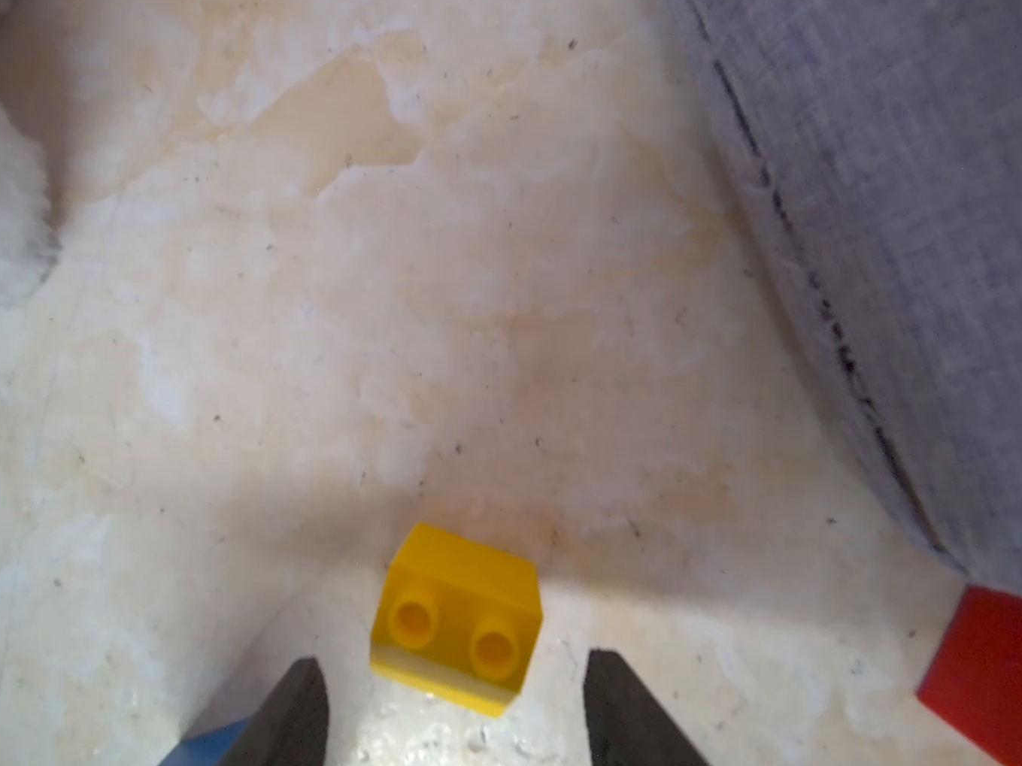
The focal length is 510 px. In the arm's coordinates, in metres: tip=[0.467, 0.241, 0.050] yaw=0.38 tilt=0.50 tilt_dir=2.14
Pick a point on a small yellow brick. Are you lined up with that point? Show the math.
Small yellow brick: pixel (456, 622)
Going straight down, the gripper lands at: (455, 685)
Error right in the picture ≈ 0.000 m
Error up in the picture ≈ 0.012 m
Picture right, in the arm's axes = (cos(yaw), sin(yaw)) = (cos(0.38), sin(0.38)) = (0.929, 0.371)
Picture up, in the arm's axes = (-sin(yaw), cos(yaw)) = (-0.371, 0.929)
Move = error right × picture right + error up × picture up = 0.000 × (0.929, 0.371) + 0.012 × (-0.371, 0.929) = (-0.004, 0.011) m
Goal = tip + move = (0.467, 0.241) + (-0.004, 0.011) = (0.463, 0.252) m
Distance to move = √((-0.004)² + 0.011²) = 0.012 m
Lined up (within 0.02 m)? 0.012 < 0.02, so yes
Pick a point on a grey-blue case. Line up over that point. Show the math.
Grey-blue case: pixel (944, 239)
Going straight down, the gripper lands at: (455, 685)
Error right in the picture ≈ 0.082 m
Error up in the picture ≈ 0.077 m
Picture right, in the arm's axes = (cos(yaw), sin(yaw)) = (cos(0.38), sin(0.38)) = (0.929, 0.371)
Picture up, in the arm's axes = (-sin(yaw), cos(yaw)) = (-0.371, 0.929)
Move = error right × picture right + error up × picture up = 0.082 × (0.929, 0.371) + 0.077 × (-0.371, 0.929) = (0.048, 0.102) m
Goal = tip + move = (0.467, 0.241) + (0.048, 0.102) = (0.515, 0.343) m
Distance to move = √(0.048² + 0.102²) = 0.113 m
Lined up to begin with (within 0.02 m)? 0.113 ≥ 0.02, so no
